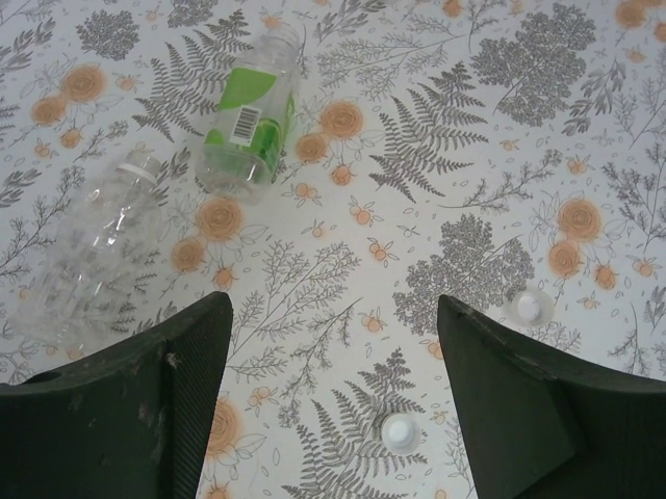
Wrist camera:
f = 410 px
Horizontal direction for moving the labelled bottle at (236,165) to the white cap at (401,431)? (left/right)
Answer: right
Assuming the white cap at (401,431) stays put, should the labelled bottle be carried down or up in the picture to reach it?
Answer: down
